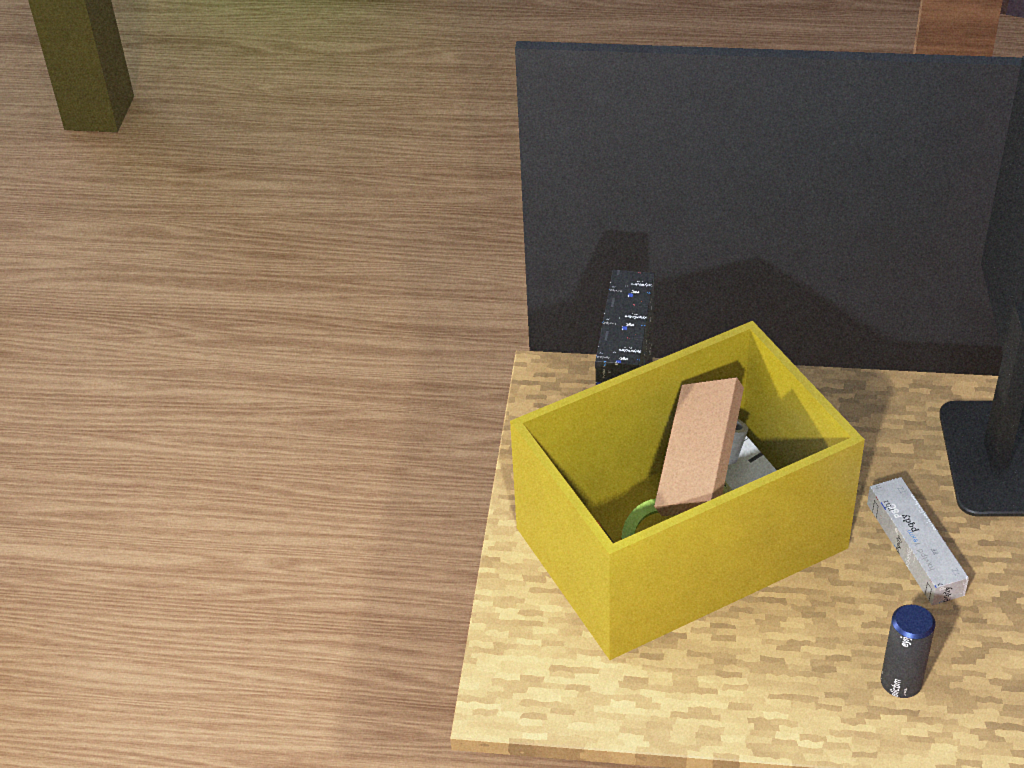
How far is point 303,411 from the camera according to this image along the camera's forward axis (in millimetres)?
3892

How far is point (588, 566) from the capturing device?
7.210 feet

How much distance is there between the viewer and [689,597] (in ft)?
7.409

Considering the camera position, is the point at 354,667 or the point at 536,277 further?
the point at 354,667

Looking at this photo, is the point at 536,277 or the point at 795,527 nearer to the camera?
the point at 795,527

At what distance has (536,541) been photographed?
2364 mm

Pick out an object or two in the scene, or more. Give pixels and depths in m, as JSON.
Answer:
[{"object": "box", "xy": [699, 445], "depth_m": 2.267}]

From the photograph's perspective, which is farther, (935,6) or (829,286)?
(935,6)

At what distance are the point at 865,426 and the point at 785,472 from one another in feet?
1.291

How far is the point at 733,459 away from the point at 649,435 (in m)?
0.130

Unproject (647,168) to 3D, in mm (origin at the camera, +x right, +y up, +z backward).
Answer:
(210, 334, -2670)

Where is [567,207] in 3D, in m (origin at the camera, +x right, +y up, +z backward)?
(0.088, 0.281, -2.744)

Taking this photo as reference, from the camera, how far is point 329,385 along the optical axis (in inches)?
155.42

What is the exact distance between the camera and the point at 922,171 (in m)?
2.611

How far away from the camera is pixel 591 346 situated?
2956 mm

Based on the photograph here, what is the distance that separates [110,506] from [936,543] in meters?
2.000

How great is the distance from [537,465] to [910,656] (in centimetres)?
52.5

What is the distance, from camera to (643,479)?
2478mm
